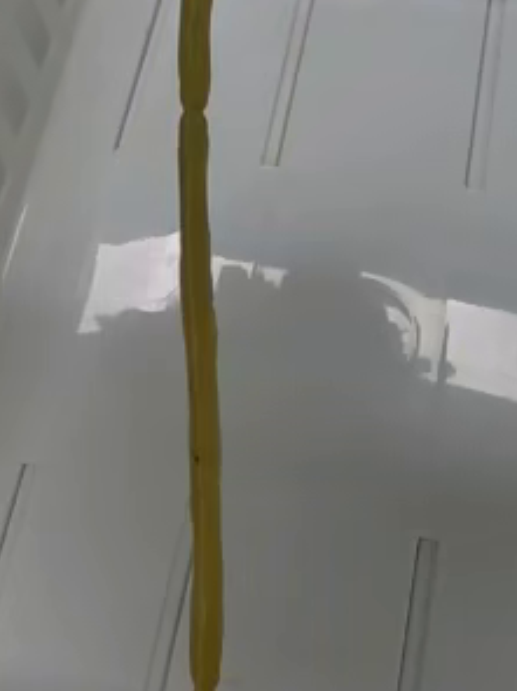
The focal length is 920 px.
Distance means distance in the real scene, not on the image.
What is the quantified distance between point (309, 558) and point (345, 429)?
0.036 metres

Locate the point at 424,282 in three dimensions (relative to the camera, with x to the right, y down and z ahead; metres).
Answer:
(0.047, -0.018, 0.266)

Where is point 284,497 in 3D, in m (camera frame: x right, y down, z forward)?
(0.006, 0.040, 0.242)

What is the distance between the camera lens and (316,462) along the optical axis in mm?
245

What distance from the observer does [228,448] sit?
0.249m

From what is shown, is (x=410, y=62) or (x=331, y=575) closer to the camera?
(x=331, y=575)

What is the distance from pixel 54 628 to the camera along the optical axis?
232mm

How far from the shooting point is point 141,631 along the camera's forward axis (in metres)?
0.230

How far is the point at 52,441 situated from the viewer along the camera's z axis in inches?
9.92

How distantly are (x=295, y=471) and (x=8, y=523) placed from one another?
0.079 meters

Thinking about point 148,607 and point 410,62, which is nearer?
point 148,607

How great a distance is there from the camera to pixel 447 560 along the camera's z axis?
0.233m

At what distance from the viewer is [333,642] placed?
227 mm

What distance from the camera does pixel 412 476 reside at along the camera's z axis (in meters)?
0.242

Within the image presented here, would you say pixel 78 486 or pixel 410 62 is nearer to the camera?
pixel 78 486

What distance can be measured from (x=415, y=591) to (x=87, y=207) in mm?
149

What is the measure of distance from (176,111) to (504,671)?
0.190 meters
